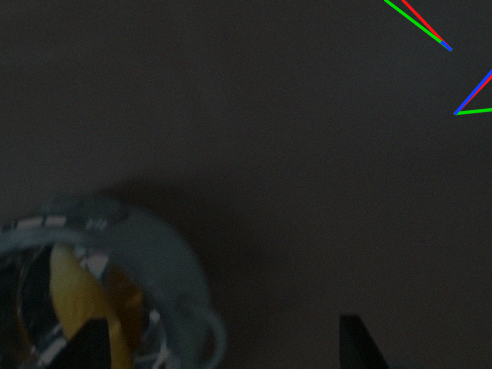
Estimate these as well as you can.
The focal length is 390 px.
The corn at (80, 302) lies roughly 10.1 inches from the fingertips.
